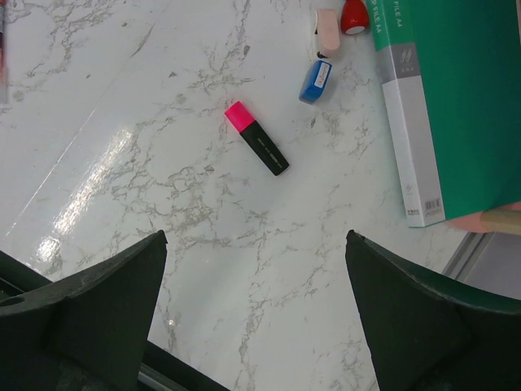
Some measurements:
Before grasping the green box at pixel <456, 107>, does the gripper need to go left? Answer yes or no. No
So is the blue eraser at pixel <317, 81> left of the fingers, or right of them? Right
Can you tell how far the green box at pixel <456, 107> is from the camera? 40.8 cm
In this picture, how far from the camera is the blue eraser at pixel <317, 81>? 37.5 cm
